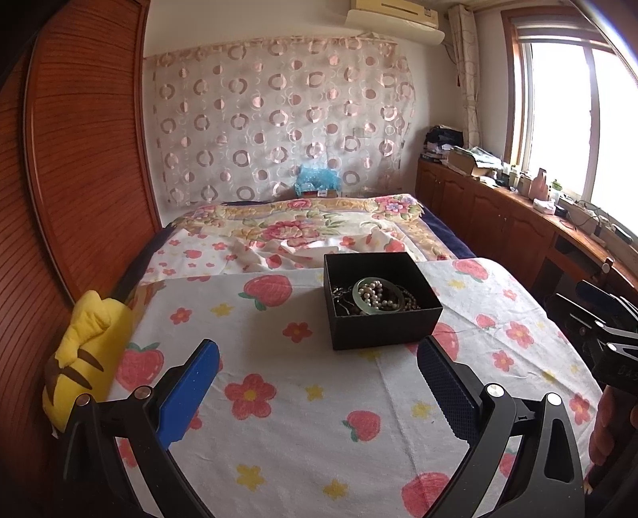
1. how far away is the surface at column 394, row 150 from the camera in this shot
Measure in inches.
77.2 in from the camera.
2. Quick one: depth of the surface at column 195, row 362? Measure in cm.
8.5 cm, roughly.
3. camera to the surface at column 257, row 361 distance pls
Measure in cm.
Depth: 25.9 cm.
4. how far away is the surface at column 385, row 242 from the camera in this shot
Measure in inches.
34.5 in.
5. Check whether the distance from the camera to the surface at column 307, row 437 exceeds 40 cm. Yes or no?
no
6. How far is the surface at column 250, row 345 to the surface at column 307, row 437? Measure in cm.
Close to 13.3 cm.
